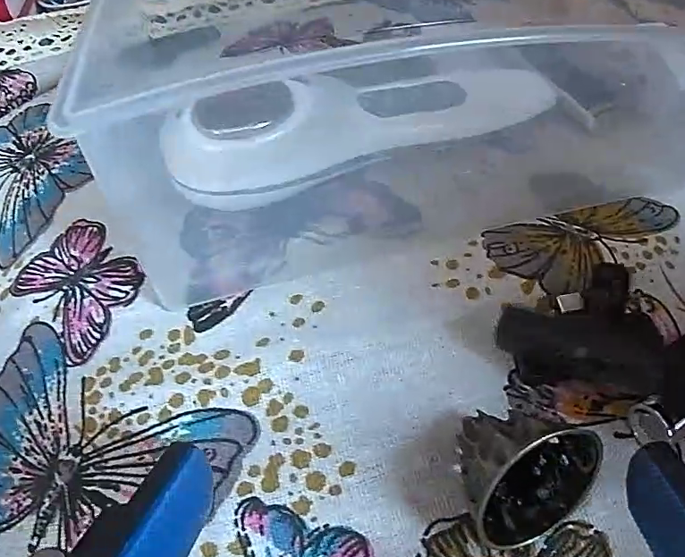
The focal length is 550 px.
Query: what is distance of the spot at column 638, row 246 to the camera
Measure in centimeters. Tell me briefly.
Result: The spot at column 638, row 246 lies at roughly 16.3 cm from the camera.
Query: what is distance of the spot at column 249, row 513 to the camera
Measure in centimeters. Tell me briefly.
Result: The spot at column 249, row 513 lies at roughly 12.1 cm from the camera.
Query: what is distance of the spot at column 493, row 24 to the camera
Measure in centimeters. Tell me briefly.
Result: The spot at column 493, row 24 lies at roughly 27.0 cm from the camera.
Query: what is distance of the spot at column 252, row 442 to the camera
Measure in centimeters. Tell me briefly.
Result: The spot at column 252, row 442 lies at roughly 13.3 cm from the camera.
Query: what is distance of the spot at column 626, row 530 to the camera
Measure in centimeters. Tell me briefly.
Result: The spot at column 626, row 530 lies at roughly 11.0 cm from the camera.
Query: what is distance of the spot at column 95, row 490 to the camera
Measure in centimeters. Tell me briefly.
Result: The spot at column 95, row 490 lies at roughly 12.5 cm from the camera.
